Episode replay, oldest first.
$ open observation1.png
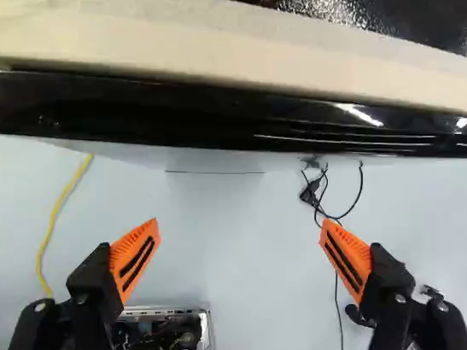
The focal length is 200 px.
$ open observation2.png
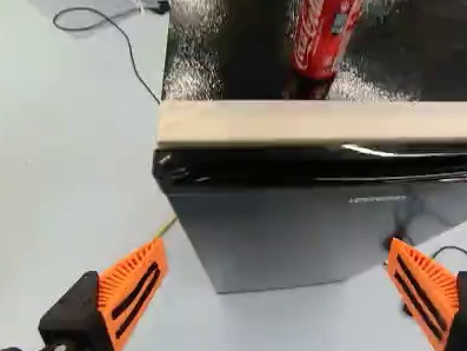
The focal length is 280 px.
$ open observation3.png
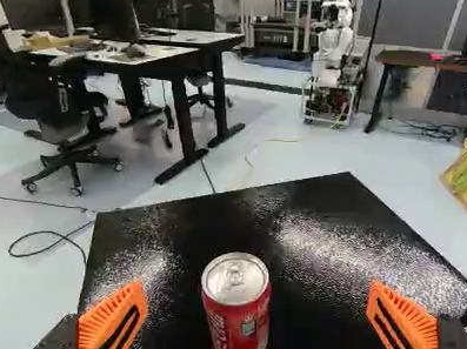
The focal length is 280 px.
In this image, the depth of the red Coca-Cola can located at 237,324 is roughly 222 millimeters.
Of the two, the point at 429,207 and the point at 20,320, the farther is the point at 429,207.
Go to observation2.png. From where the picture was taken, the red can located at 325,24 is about 273 millimeters away.
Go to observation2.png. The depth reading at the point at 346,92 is 324 millimeters.
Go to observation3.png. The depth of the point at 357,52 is 3056 millimeters.
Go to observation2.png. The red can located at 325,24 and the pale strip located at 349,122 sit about 101 millimeters from each other.
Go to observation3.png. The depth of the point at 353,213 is 449 millimeters.
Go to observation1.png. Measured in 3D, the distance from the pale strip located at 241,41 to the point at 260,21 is 22 millimeters.
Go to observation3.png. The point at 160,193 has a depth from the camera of 1966 millimeters.
